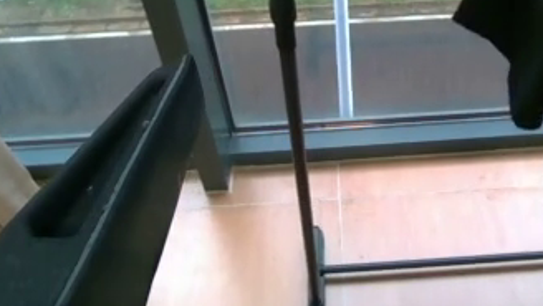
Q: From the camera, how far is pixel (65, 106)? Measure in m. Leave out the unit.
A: 1.57
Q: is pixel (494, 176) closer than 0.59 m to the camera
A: no
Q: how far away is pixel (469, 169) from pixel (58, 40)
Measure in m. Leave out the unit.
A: 1.12
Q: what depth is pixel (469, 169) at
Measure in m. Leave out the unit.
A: 1.48
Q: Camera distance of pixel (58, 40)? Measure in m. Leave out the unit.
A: 1.38
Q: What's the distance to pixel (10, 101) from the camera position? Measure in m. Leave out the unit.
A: 1.56
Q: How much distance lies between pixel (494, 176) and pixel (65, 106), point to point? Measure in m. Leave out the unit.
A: 1.20
